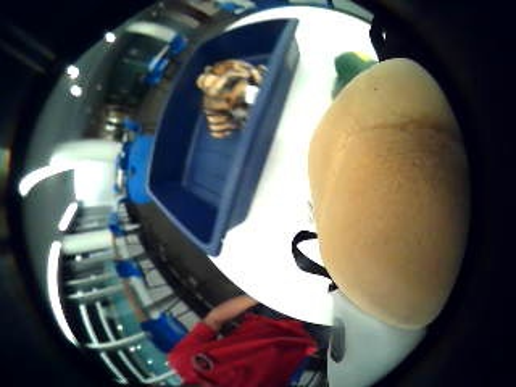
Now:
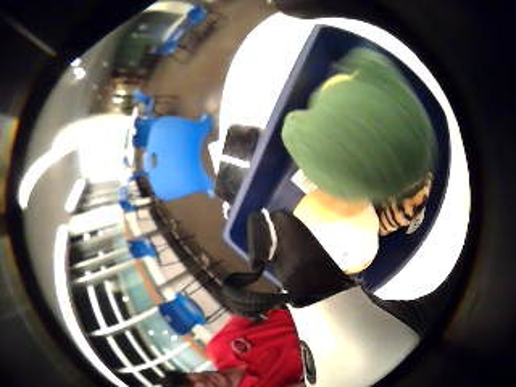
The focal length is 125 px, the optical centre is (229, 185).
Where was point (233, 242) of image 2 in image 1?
[150, 192]
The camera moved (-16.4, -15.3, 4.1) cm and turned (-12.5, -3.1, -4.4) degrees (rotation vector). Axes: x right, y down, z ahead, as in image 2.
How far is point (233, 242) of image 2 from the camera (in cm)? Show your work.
In image 1: (150, 192)
Lens distortion: too large to triangulate
Depth ≈ 21.0 cm
